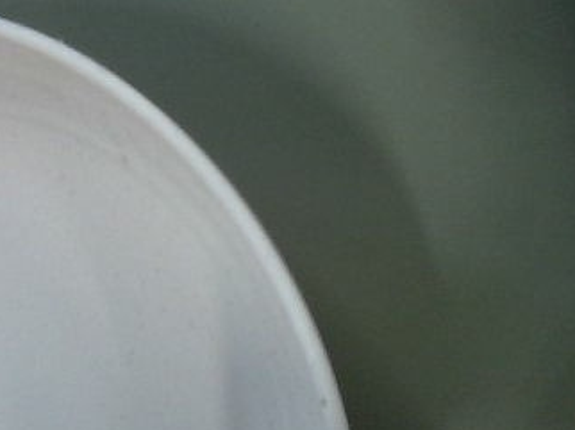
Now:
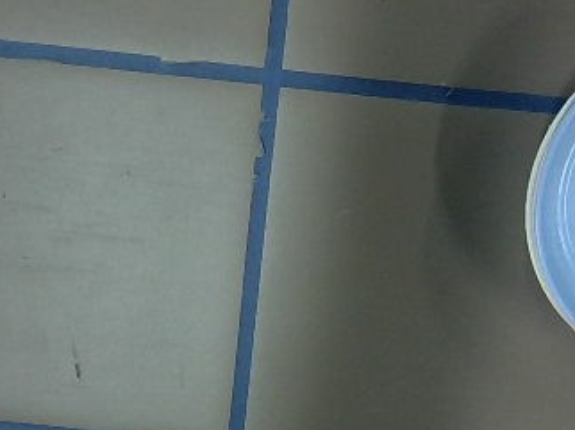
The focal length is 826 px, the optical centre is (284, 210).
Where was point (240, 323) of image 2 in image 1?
out of view
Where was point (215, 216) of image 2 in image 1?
out of view
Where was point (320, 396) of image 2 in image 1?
out of view
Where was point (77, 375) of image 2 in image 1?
out of view
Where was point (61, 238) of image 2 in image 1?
out of view
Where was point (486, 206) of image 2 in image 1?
out of view
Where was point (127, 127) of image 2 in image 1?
out of view
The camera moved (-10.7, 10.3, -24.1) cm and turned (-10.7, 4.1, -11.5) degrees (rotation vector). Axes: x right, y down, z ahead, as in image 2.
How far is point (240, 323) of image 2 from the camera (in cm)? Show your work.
Match in image 1: out of view, so can't triangulate
Estimated depth: about 51.1 cm
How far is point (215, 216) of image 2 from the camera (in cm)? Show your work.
Match in image 1: out of view, so can't triangulate
Estimated depth: about 49.3 cm
